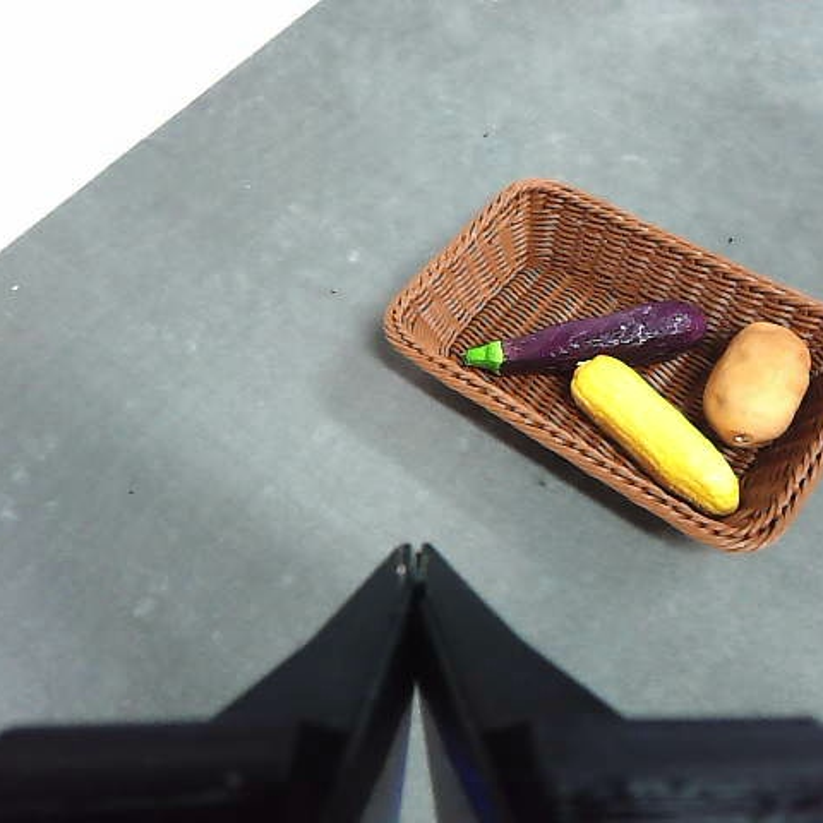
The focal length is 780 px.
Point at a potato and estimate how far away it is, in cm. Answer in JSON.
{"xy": [756, 384], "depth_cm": 49.6}
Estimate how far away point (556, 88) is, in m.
0.78
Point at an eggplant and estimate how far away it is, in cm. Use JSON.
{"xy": [647, 333], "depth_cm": 54.1}
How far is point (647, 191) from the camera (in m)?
0.69
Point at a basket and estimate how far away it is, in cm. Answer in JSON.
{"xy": [547, 256], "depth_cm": 63.1}
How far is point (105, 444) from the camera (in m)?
0.60
